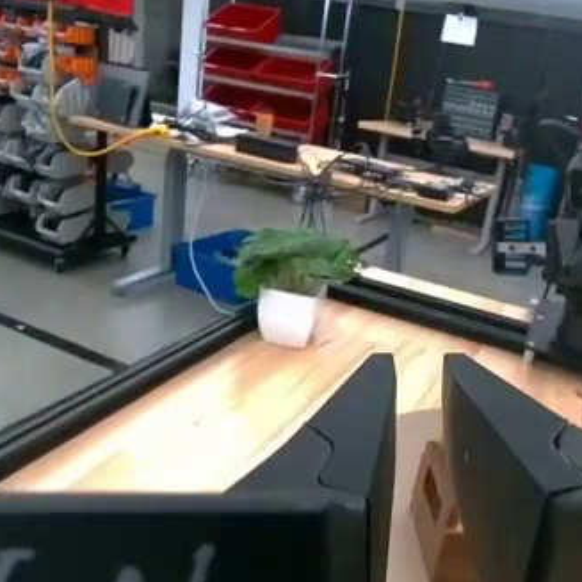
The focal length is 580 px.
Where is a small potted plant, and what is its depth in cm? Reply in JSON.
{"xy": [289, 260], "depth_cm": 61.1}
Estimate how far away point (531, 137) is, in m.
4.15
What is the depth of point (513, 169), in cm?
410.3
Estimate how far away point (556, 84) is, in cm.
417.9
